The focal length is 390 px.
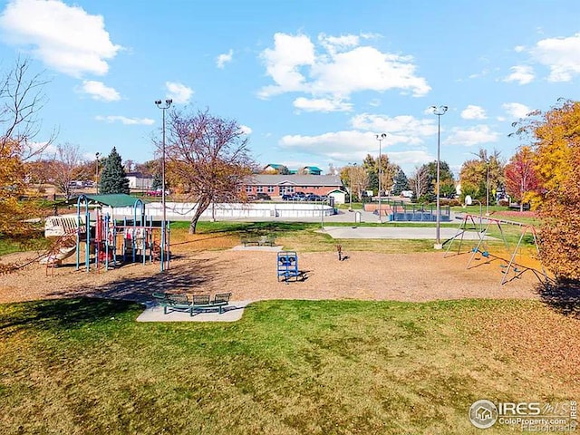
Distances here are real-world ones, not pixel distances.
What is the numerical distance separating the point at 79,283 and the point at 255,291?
7.18m

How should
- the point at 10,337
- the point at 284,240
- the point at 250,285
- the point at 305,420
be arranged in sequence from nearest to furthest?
the point at 305,420 → the point at 10,337 → the point at 250,285 → the point at 284,240

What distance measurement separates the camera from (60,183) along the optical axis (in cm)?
5162

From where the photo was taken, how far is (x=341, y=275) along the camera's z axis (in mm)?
17156

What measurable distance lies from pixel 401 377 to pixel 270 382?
8.52 ft

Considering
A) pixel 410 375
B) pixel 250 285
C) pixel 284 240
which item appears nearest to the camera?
pixel 410 375

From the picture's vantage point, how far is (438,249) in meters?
24.2

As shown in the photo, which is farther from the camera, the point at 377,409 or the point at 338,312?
the point at 338,312

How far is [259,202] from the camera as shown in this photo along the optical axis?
5572cm

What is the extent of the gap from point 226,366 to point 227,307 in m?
4.28

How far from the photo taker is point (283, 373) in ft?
26.1

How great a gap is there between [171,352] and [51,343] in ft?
9.95

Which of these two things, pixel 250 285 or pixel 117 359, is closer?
pixel 117 359

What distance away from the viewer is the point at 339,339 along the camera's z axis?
32.1ft

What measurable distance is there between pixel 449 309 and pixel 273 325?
18.6 ft

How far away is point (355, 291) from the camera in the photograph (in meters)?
14.6

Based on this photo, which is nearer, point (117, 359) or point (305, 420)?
point (305, 420)

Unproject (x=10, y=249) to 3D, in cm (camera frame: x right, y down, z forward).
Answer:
(-1654, 190, 2336)

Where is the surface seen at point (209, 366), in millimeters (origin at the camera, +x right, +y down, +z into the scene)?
(-1673, 3109, 8234)

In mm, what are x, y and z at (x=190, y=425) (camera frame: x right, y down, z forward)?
(-1564, 3278, 6223)

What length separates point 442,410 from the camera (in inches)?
263

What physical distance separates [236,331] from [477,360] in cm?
576

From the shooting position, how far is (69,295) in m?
13.7
